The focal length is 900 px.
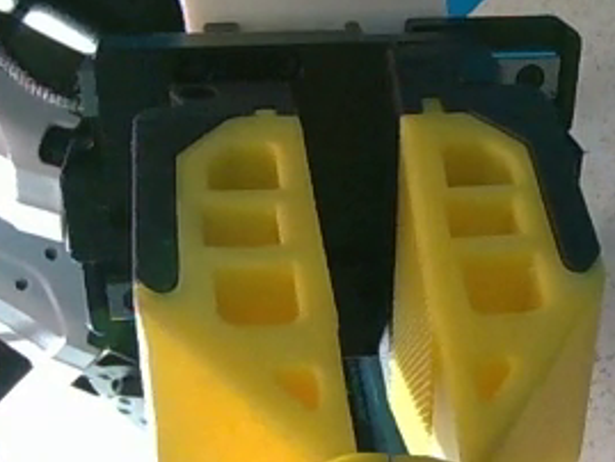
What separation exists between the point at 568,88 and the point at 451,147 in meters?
0.053

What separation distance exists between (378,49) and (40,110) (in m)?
0.162

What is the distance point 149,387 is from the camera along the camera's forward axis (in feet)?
0.395

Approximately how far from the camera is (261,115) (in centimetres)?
14.4

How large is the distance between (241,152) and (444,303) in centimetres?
4.1

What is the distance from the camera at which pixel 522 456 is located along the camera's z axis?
4.32 inches

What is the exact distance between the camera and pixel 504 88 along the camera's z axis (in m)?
0.150

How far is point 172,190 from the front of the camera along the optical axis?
131mm

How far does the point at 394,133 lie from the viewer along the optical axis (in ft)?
0.541

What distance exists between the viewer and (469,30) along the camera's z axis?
178mm

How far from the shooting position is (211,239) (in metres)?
0.130

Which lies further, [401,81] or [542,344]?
[401,81]

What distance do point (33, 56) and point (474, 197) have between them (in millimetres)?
152

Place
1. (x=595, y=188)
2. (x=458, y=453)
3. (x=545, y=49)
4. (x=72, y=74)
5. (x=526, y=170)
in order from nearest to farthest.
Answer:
1. (x=458, y=453)
2. (x=526, y=170)
3. (x=545, y=49)
4. (x=72, y=74)
5. (x=595, y=188)

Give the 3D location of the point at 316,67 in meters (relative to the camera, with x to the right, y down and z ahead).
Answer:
(0.002, -0.029, 0.158)

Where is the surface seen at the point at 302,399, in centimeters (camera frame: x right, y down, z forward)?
(0.0, 2.0, 11.1)

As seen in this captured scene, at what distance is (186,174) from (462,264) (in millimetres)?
42

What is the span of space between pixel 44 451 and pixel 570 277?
724 mm

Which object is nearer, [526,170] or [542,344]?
[542,344]

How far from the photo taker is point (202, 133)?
0.463 feet

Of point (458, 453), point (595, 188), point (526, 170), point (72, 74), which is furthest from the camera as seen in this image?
point (595, 188)

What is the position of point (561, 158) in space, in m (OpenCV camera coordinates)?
(0.040, -0.011, 0.137)
